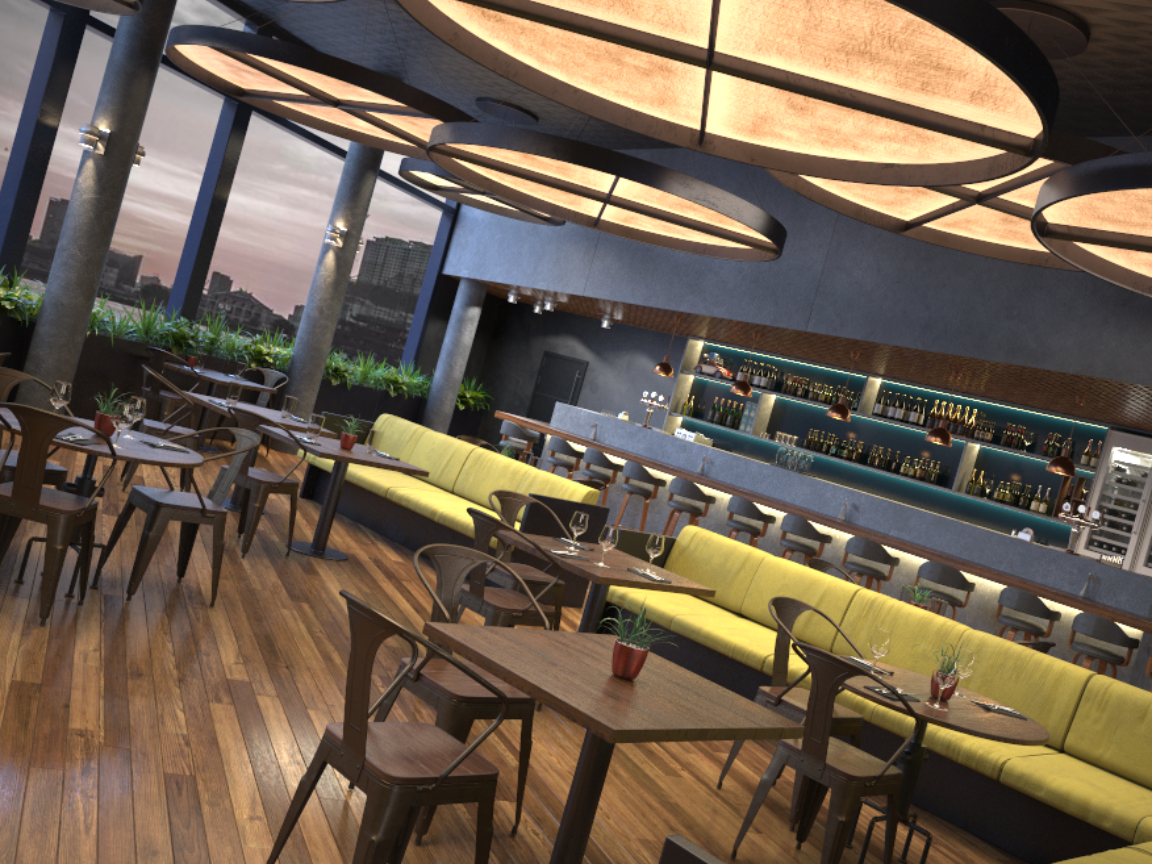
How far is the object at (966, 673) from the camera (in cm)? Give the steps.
Edges: (971, 651), (955, 695)
Physical size: about 20.6 cm
Apparent size = sqrt((971 - 955)^2 + (695 - 651)^2) = 47 px
Focal length: about 1170 px
Distance = focal length * physical size / apparent size = 1170 * 20.6 / 47 = 512.8 cm
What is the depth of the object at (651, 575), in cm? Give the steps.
Edges: (630, 567), (666, 582)
Physical size: about 20.5 cm
Apparent size = sqrt((666 - 630)^2 + (582 - 567)^2) = 39 px
Distance = focal length * physical size / apparent size = 1170 * 20.5 / 39 = 615.0 cm
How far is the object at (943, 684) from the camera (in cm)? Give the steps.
Edges: (954, 665), (933, 707)
Physical size: about 19.2 cm
Apparent size = sqrt((954 - 933)^2 + (707 - 665)^2) = 47 px
Distance = focal length * physical size / apparent size = 1170 * 19.2 / 47 = 478.0 cm
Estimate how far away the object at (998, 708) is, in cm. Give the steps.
Edges: (970, 700), (1028, 718)
Physical size: about 26.7 cm
Apparent size = sqrt((1028 - 970)^2 + (718 - 700)^2) = 61 px
Distance = focal length * physical size / apparent size = 1170 * 26.7 / 61 = 512.1 cm
